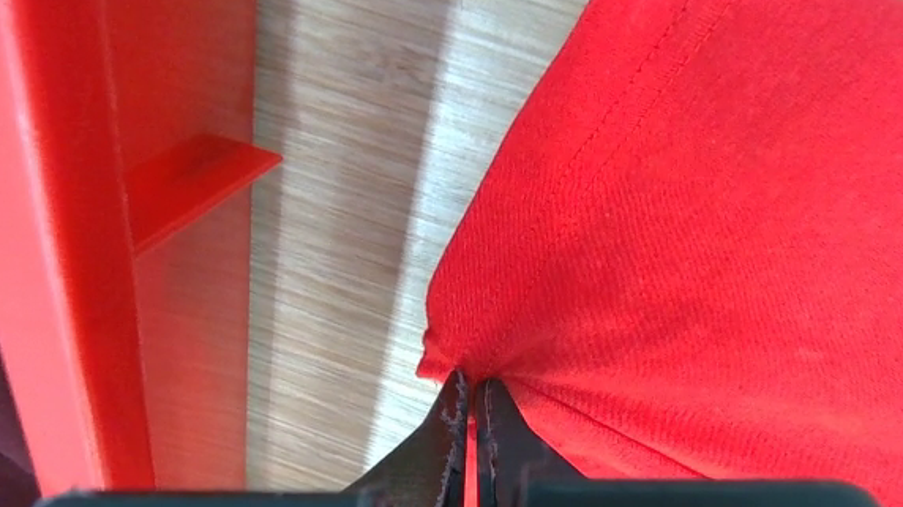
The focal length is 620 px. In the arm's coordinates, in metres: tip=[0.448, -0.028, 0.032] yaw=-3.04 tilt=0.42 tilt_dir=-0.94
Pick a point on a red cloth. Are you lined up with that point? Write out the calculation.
Red cloth: pixel (719, 261)
Where the gripper would land: (487, 361)
Error right in the image: about 0.052 m
Error up in the image: about 0.032 m
Image right, in the arm's axes = (cos(yaw), sin(yaw)) = (cos(-3.04), sin(-3.04)) = (-0.995, -0.101)
Image up, in the arm's axes = (-sin(yaw), cos(yaw)) = (0.101, -0.995)
Move = error right * image right + error up * image up = 0.052 * (-0.995, -0.101) + 0.032 * (0.101, -0.995) = (-0.049, -0.037) m
New position = tip + move = (0.448, -0.028) + (-0.049, -0.037) = (0.399, -0.065) m
Distance to move = sqrt((-0.049)^2 + (-0.037)^2) = 0.061 m
Lined up (within 0.02 m)? 0.061 >= 0.02, so no
